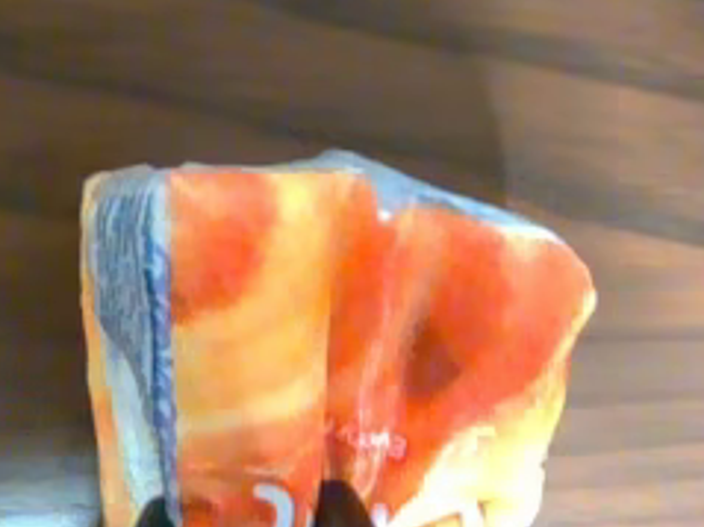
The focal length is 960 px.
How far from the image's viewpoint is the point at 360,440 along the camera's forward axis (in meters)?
0.09

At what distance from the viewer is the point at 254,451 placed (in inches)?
3.22

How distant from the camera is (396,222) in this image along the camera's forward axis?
0.09m

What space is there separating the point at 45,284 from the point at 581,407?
0.07 metres

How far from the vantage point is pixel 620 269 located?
12.7 cm

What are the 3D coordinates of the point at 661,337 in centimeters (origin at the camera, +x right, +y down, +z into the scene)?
(4.0, 1.0, 13.1)

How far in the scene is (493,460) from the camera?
0.330 ft

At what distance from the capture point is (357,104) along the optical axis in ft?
0.37

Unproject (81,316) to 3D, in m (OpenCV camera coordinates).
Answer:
(-0.031, 0.006, 0.106)

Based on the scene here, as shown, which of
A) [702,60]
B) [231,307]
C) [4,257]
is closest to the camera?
[231,307]

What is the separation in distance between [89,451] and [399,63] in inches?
2.29

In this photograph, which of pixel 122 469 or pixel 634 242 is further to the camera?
pixel 634 242

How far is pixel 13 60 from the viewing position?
99 mm

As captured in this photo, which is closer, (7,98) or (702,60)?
(7,98)

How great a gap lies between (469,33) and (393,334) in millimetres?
42

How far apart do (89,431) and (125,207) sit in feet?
0.12

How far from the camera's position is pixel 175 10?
0.10 metres

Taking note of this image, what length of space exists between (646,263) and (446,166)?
31 mm

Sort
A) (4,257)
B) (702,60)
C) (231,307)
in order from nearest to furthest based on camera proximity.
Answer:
(231,307), (4,257), (702,60)

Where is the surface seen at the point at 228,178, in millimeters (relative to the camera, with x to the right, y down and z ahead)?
(-11, -8, 85)

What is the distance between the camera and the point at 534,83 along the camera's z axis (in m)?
0.12

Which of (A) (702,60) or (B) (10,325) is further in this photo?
(A) (702,60)

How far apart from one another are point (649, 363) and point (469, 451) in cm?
4.3
